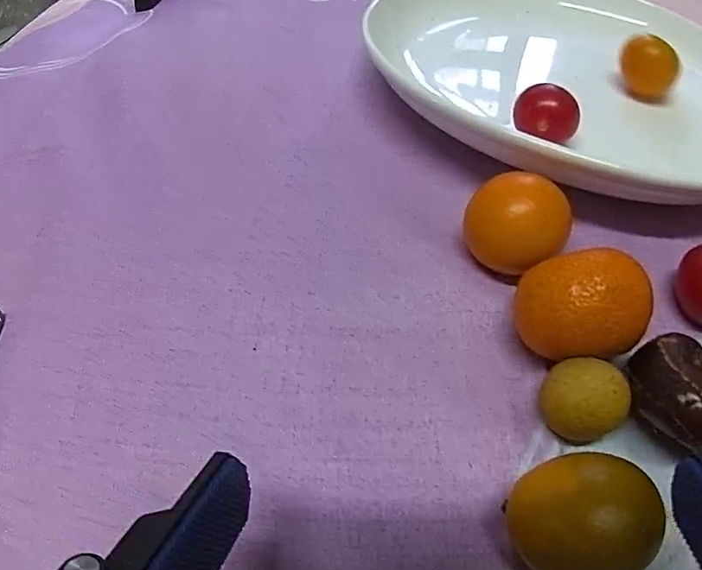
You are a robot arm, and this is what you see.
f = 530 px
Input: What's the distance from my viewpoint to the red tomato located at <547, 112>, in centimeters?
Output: about 20.9 cm
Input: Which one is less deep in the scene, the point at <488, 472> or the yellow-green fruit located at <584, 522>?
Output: the yellow-green fruit located at <584, 522>
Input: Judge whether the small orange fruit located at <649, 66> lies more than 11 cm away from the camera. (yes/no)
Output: yes
